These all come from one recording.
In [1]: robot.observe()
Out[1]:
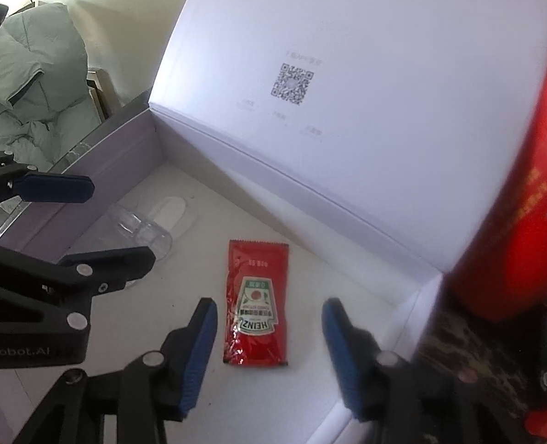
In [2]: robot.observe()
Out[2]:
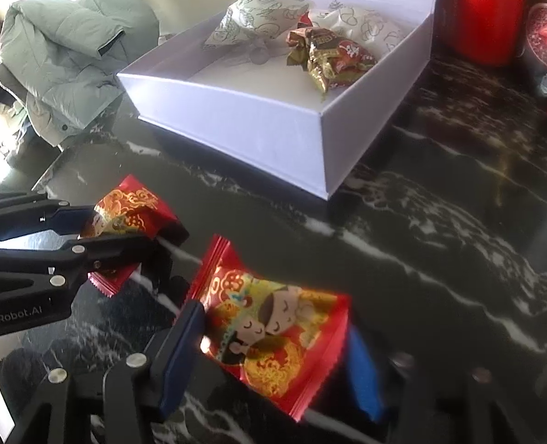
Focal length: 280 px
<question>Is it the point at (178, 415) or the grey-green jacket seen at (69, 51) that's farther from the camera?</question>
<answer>grey-green jacket seen at (69, 51)</answer>
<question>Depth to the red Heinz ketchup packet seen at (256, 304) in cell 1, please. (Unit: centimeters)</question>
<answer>15.4</answer>
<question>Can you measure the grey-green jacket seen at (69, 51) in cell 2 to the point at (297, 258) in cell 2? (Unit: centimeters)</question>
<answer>86.1</answer>
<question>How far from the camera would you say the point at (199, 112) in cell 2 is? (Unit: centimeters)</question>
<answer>17.7</answer>
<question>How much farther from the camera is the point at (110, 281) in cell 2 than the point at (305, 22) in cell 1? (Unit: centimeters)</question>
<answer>2.4</answer>
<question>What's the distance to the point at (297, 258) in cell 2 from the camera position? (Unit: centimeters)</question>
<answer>14.5</answer>
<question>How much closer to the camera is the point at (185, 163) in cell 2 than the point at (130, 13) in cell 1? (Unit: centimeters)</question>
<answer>19.0</answer>
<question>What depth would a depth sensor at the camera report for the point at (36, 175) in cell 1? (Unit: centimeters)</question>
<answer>12.1</answer>
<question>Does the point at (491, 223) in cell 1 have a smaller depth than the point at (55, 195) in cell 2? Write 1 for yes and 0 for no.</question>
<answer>1</answer>
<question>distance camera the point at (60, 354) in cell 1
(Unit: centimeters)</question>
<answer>6.3</answer>
